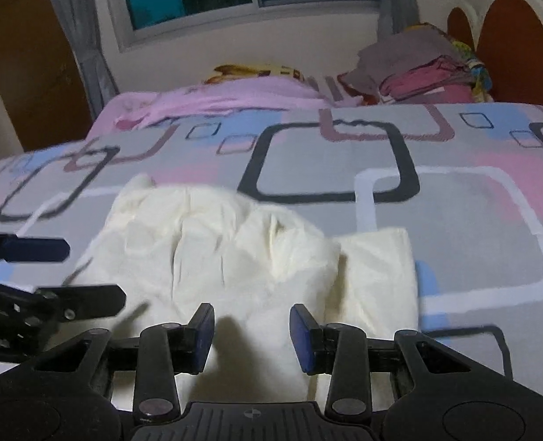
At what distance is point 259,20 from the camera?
163.5 centimetres

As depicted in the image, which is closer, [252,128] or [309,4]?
[252,128]

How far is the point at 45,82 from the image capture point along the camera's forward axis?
1721 millimetres

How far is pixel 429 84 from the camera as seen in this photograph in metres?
1.150

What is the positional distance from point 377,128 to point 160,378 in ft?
1.834

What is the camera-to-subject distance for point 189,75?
1807 mm

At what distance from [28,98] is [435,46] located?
253.3 centimetres

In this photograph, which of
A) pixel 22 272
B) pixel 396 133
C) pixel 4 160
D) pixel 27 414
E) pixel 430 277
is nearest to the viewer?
pixel 27 414

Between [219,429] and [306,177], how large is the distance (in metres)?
0.412

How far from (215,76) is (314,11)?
70.9 cm

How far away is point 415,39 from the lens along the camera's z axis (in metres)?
1.299

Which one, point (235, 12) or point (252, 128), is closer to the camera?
point (252, 128)

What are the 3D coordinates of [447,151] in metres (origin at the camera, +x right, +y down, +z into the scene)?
(0.279, -0.111, 0.465)

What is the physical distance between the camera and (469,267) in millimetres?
286

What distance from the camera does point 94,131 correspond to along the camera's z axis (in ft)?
3.803

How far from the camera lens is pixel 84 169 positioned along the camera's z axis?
590 millimetres

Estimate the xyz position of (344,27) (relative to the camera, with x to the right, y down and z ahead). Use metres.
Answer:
(0.422, -1.093, 1.615)

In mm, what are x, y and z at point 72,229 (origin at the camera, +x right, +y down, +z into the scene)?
(-286, 10, 415)

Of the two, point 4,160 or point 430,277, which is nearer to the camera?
point 430,277

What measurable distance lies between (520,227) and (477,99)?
109.8 centimetres

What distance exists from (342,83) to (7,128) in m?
2.479

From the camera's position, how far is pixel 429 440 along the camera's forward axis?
4.4 centimetres

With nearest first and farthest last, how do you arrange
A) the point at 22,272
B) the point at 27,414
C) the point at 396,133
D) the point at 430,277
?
the point at 27,414, the point at 430,277, the point at 22,272, the point at 396,133
